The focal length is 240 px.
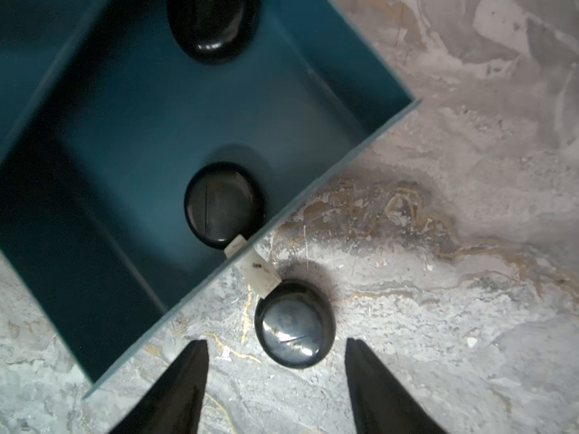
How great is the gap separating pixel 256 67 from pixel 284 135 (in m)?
0.04

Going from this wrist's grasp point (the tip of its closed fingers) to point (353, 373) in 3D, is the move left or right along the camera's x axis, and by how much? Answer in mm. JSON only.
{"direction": "right", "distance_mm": 26}

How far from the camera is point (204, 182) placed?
0.14 metres

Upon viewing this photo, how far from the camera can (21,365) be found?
20.9cm

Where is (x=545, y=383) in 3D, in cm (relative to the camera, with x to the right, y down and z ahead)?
(14.2, 8.6, 14.3)

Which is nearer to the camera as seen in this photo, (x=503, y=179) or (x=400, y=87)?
(x=400, y=87)

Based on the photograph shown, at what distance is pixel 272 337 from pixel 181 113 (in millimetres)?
142

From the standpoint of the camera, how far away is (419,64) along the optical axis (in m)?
0.14

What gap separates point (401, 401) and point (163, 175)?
166 millimetres

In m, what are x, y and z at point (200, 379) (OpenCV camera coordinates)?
(-0.032, 0.055, 0.087)

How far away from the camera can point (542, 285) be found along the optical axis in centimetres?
13.8

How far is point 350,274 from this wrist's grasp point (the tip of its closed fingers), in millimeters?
73

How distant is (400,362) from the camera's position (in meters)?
0.15

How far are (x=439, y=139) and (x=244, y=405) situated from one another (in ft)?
0.68

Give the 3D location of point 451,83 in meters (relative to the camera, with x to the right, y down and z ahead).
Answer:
(0.087, -0.068, 0.135)

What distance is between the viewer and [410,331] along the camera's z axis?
151 mm

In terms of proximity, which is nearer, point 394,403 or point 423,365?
point 394,403

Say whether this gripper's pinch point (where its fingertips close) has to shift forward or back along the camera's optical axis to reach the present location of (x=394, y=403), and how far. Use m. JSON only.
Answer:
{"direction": "back", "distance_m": 0.034}

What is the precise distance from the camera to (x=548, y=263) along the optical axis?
0.14m

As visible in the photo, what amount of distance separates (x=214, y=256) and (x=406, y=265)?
4.79 inches

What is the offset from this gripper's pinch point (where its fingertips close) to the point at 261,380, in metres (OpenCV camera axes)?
(-0.017, 0.058, 0.076)

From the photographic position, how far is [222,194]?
5.37 inches

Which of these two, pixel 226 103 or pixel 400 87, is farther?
pixel 226 103

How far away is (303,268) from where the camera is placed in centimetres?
15.9

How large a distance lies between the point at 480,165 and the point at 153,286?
0.22 metres
